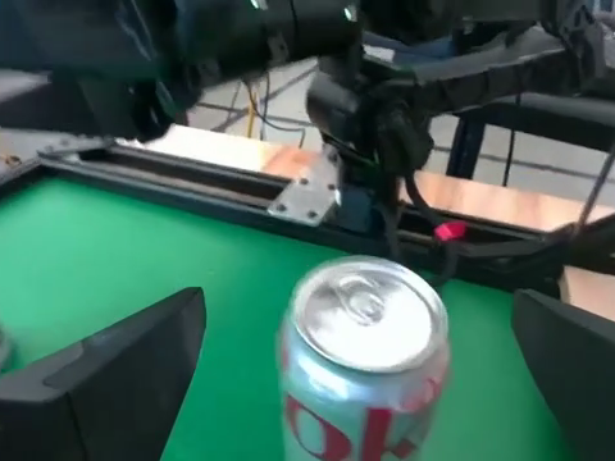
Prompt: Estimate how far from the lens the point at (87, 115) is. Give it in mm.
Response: The depth is 237 mm.

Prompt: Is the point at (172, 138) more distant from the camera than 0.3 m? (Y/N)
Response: Y

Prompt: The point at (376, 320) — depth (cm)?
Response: Roughly 14.5 cm from the viewpoint.

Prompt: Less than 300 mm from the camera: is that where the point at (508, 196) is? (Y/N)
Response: N

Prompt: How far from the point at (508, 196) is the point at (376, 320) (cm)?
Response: Just about 38.0 cm.

